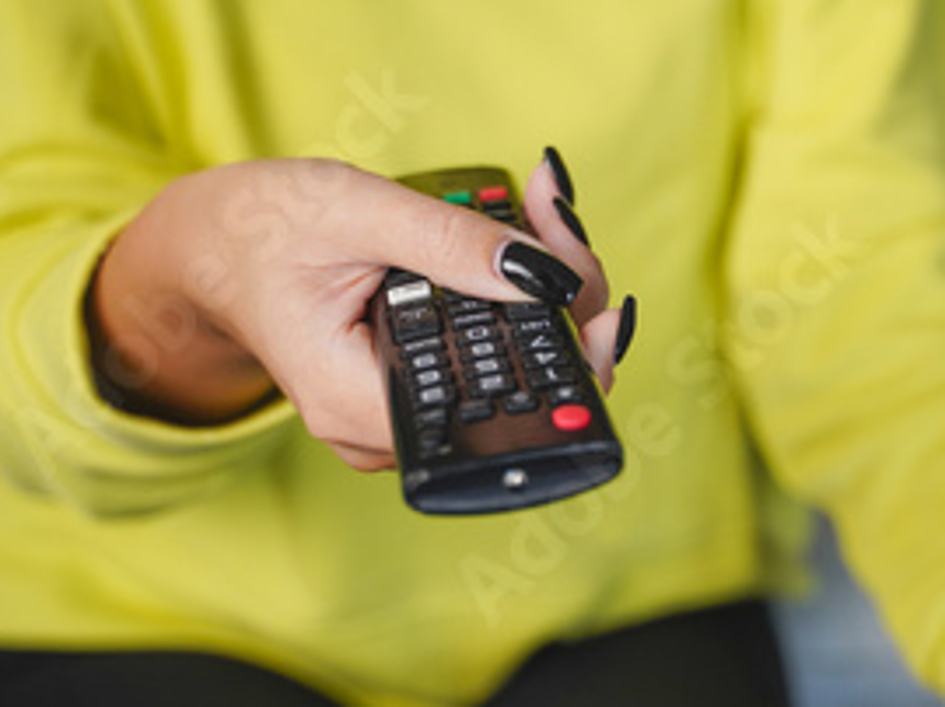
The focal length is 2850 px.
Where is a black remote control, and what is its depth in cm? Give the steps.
Location: (488, 383)
Endpoints: (425, 173), (526, 505)
Span in the image = sqrt((526 - 425)^2 + (505 - 173)^2) = 347 px
True span ≈ 7.8 cm
Depth = focal length * true span / span in the image = 2850 * 7.8 / 347 = 64.1 cm
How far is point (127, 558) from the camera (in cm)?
85.0
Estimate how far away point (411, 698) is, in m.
0.867
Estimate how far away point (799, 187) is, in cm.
88.7
